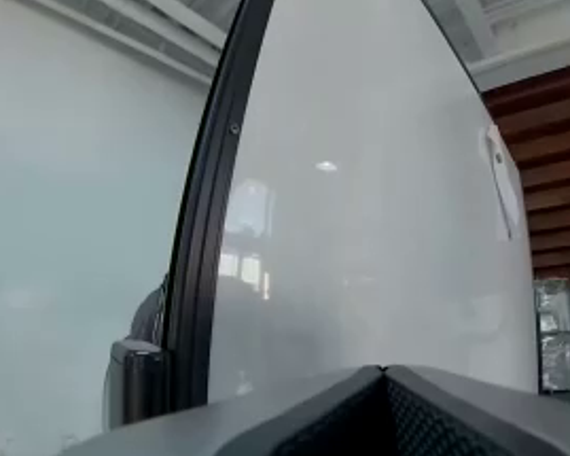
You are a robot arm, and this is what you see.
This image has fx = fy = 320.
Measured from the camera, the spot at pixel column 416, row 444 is 7.9 centimeters away.
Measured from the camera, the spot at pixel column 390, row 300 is 27.0 centimeters away.
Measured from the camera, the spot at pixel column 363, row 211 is 25.6 centimeters away.
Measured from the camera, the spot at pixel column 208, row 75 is 194.3 centimeters away.
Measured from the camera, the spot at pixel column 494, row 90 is 185.2 centimeters away.
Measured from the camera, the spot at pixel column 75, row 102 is 159.2 centimeters away.
